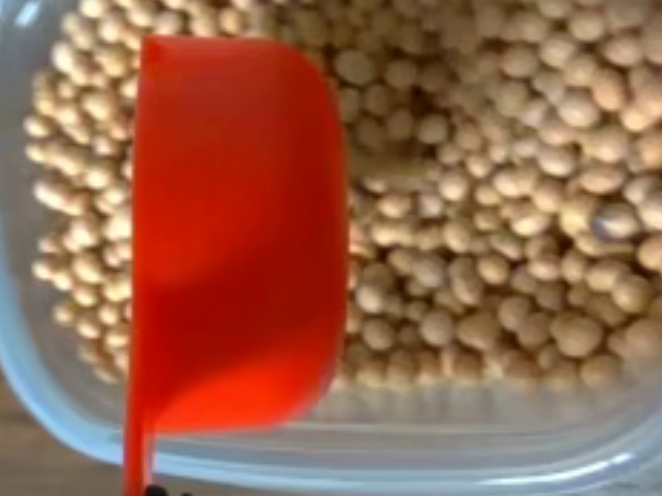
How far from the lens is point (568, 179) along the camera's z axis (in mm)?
172

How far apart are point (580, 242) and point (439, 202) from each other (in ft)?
0.08

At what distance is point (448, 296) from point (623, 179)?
1.40 inches

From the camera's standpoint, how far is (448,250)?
0.18 m

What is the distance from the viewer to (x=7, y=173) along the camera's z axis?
208 mm

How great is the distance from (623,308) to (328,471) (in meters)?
0.06

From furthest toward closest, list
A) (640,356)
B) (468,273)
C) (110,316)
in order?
1. (110,316)
2. (468,273)
3. (640,356)

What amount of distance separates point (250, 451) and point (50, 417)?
0.05 m

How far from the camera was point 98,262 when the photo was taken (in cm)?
20.7

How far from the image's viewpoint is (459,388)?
0.560ft

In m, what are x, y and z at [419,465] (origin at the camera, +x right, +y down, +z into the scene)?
(0.014, 0.036, 0.161)

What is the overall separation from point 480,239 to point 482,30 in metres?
0.04

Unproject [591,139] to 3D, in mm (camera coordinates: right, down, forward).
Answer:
(41, -18, 165)

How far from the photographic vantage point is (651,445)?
14.3 cm

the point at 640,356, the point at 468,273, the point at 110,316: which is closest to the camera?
the point at 640,356

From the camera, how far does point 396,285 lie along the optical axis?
0.18 meters

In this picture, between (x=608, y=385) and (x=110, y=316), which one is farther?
(x=110, y=316)

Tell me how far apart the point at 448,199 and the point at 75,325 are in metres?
0.09

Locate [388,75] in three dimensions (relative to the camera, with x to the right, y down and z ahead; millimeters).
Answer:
(10, -31, 178)

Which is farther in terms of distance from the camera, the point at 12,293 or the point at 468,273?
the point at 12,293

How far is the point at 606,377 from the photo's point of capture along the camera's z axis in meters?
0.16

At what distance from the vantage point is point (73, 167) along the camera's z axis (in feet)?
0.67

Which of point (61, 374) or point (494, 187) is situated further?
point (61, 374)
